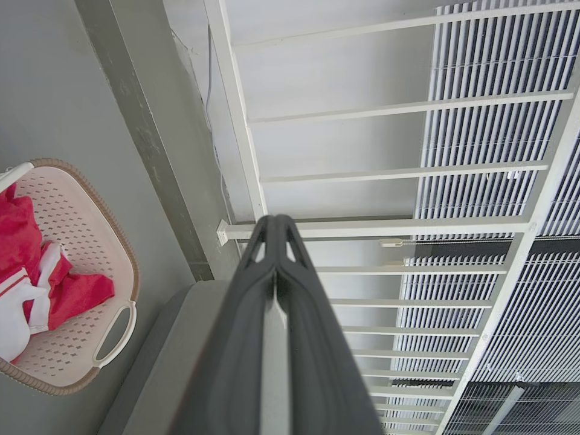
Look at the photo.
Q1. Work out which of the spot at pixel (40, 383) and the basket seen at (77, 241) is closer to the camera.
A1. spot at pixel (40, 383)

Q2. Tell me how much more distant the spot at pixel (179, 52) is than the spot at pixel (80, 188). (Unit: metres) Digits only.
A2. 0.421

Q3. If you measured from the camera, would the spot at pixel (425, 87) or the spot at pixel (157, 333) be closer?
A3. spot at pixel (157, 333)

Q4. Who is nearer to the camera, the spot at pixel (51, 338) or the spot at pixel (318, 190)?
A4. spot at pixel (51, 338)

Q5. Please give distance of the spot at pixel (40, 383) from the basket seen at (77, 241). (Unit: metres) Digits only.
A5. 0.222

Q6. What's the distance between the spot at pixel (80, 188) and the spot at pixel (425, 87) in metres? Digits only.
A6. 0.969

